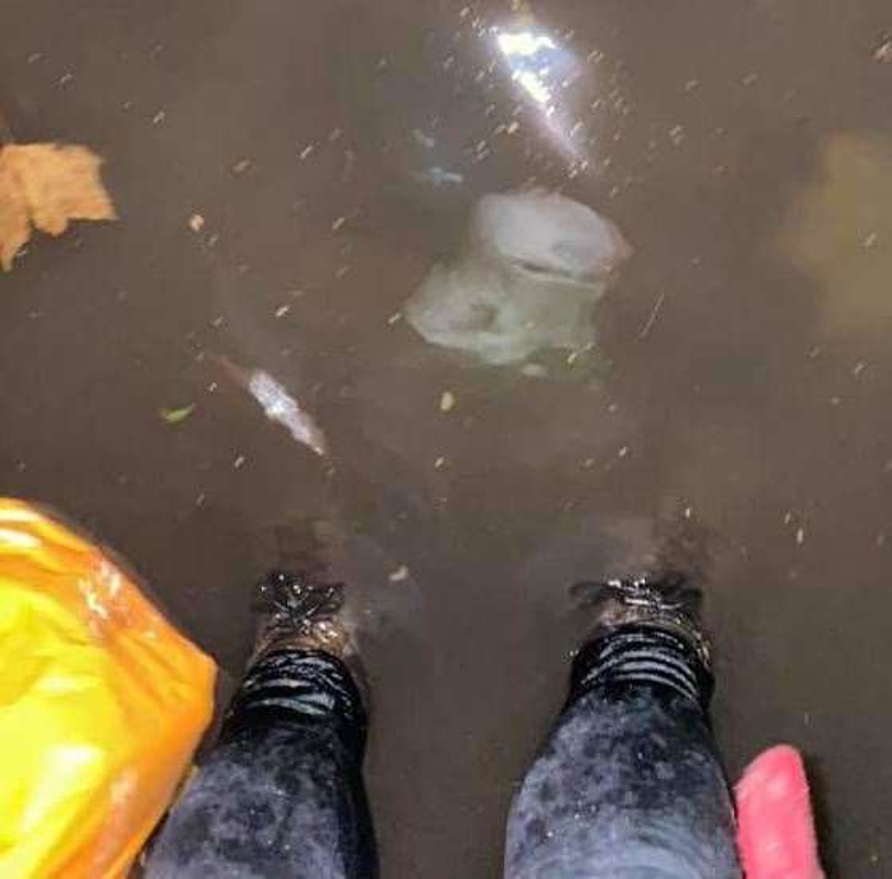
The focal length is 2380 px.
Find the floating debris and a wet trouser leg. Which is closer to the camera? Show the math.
Floating debris: at (520, 279), depth ≈ 216.0 cm
Wet trouser leg: at (627, 771), depth ≈ 193.7 cm
Compare the depths: 193.7 < 216.0
Answer: wet trouser leg
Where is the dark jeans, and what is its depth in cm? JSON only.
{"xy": [559, 811], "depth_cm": 193.4}
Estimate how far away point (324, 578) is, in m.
2.135
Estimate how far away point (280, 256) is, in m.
2.186
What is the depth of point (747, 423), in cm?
211.6
